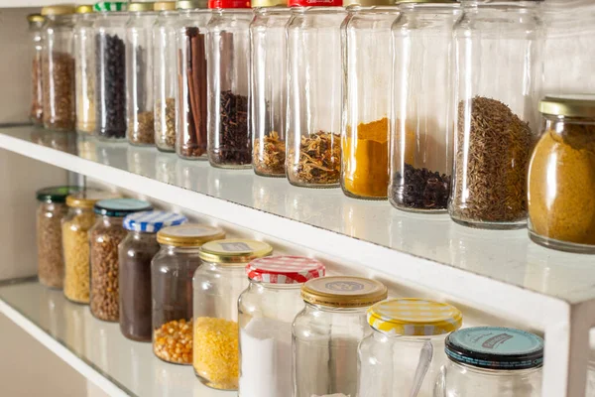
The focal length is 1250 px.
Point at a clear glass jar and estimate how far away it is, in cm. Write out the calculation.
Location: (220, 309)
Opposite edges: (210, 386), (230, 239)
Size in pixels = √((230 − 210)² + (386 − 239)²) = 148 px
Actual size ≈ 14.1 cm
Distance = focal length × actual size ÷ size in pixels = 1250 × 14.1 ÷ 148 = 119.1 cm
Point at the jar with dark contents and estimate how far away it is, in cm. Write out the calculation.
Location: (177, 289)
Opposite edges: (167, 361), (184, 224)
Size in pixels = √((184 − 167)² + (361 − 224)²) = 138 px
Actual size ≈ 13.9 cm
Distance = focal length × actual size ÷ size in pixels = 1250 × 13.9 ÷ 138 = 125.9 cm
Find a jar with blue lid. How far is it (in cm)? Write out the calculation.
Location: (140, 270)
Opposite edges: (129, 338), (149, 211)
Size in pixels = √((149 − 129)² + (338 − 211)²) = 129 px
Actual size ≈ 13.4 cm
Distance = focal length × actual size ÷ size in pixels = 1250 × 13.4 ÷ 129 = 129.8 cm
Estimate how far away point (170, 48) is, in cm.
123.4
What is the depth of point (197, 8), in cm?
114.7
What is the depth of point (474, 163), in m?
0.915
